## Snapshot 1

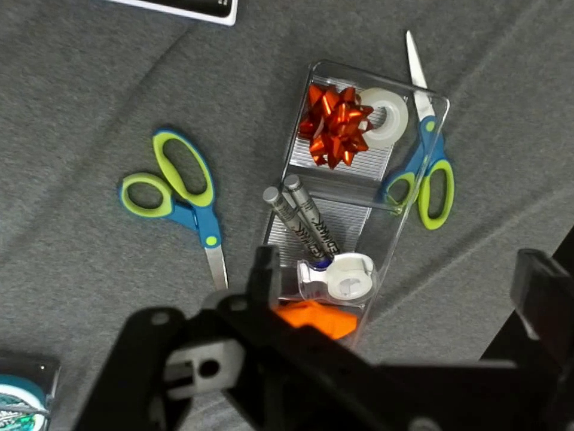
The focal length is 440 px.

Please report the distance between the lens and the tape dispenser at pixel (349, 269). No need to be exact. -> Approx. 42 cm
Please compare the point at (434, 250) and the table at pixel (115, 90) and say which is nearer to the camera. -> The table at pixel (115, 90)
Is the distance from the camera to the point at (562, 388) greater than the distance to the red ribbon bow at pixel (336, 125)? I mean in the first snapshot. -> Nope
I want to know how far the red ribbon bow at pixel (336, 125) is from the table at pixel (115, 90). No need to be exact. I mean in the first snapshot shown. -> Approx. 18 cm
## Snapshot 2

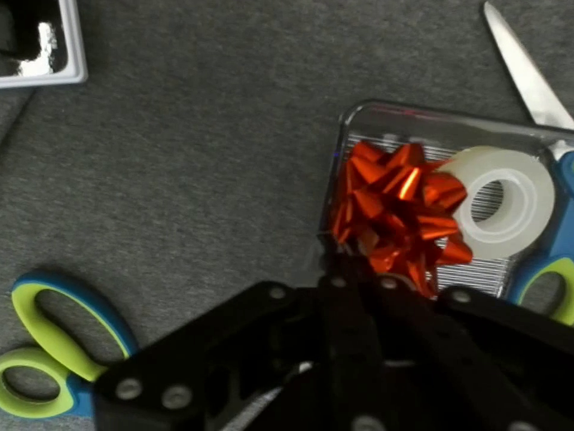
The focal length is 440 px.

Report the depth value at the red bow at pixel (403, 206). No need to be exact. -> Approx. 17 cm
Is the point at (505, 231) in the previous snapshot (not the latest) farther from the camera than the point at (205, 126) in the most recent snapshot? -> Yep
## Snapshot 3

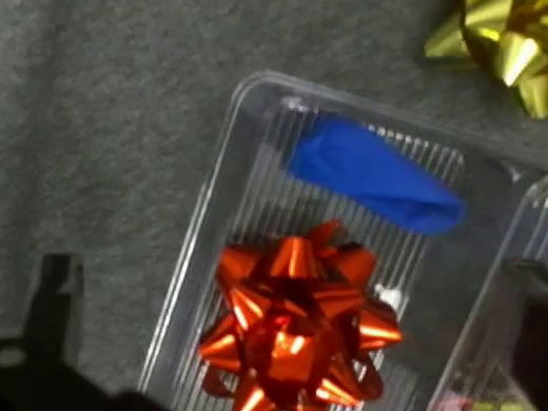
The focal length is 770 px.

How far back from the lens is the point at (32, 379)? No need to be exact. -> Approx. 11 cm
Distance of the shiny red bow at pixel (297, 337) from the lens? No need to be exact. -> Approx. 24 cm
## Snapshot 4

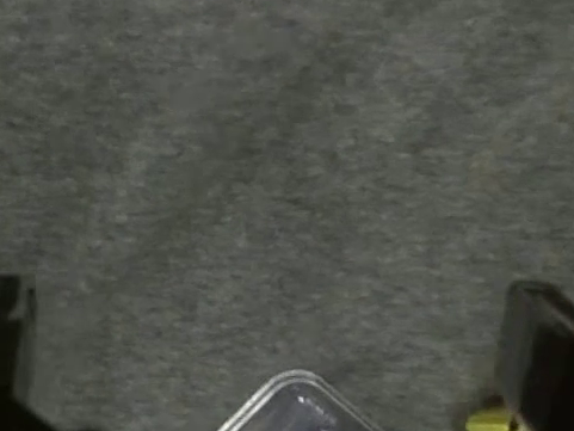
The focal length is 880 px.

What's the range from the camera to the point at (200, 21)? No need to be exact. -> Approx. 25 cm
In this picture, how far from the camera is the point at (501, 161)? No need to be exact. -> Approx. 27 cm
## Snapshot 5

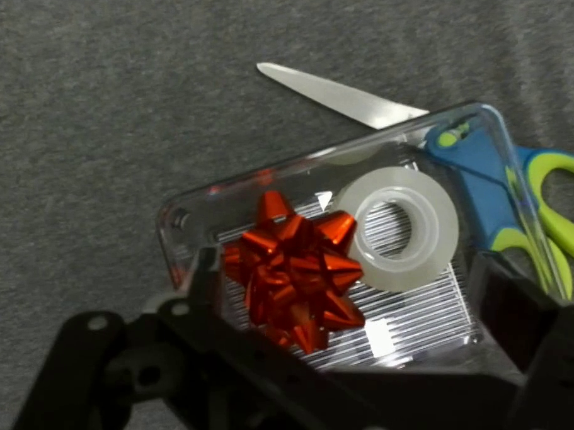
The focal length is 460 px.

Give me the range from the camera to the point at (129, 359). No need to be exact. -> Approx. 11 cm
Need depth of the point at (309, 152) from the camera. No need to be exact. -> Approx. 21 cm
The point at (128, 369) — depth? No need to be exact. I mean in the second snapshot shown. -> Approx. 9 cm
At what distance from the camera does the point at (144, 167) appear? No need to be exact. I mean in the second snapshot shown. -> Approx. 21 cm
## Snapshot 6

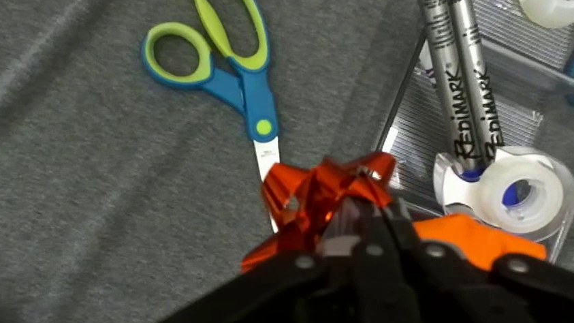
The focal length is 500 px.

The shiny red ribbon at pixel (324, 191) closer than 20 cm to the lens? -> Yep
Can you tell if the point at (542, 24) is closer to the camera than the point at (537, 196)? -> Nope
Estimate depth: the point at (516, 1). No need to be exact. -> Approx. 36 cm
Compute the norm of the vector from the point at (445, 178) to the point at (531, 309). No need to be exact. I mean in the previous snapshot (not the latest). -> Approx. 10 cm
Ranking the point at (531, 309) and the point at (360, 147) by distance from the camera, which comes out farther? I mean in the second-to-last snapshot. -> The point at (360, 147)
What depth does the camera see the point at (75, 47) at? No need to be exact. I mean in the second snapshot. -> Approx. 18 cm
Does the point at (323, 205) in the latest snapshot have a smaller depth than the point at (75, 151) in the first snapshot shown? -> Yep
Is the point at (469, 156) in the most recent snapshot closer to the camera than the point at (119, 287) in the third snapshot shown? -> Nope
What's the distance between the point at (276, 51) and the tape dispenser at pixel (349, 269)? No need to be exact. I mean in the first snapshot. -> Approx. 21 cm
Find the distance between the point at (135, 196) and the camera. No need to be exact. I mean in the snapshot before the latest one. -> Approx. 21 cm
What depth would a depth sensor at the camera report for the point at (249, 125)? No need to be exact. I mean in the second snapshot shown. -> Approx. 21 cm
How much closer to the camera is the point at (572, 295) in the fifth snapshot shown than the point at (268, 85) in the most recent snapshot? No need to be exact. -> 11 cm
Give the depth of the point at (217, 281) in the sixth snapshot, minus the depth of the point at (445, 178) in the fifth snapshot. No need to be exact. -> 12 cm
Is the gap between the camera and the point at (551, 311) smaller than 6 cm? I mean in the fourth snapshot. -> Nope
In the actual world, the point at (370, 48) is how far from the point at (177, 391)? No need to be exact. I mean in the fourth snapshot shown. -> Approx. 12 cm
